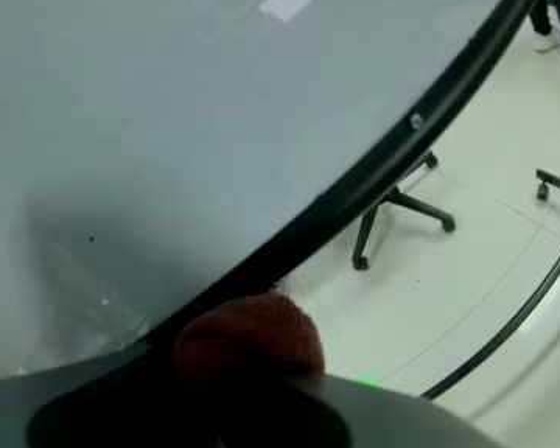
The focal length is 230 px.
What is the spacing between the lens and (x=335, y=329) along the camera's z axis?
94.6 cm

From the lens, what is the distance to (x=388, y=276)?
96.1cm

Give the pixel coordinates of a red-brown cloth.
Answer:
(246, 344)

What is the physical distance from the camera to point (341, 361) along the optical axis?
84.4cm

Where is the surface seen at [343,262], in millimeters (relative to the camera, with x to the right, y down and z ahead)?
(290, 170, 1117)

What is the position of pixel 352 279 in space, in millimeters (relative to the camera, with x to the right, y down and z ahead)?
(312, 228, 1033)

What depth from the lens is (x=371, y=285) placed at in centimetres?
97.9

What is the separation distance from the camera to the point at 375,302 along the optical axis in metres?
0.931

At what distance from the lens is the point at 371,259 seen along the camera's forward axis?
3.401ft

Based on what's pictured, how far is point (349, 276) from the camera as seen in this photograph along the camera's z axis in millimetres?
1051

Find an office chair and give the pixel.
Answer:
(422, 209)

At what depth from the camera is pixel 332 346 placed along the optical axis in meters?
0.905
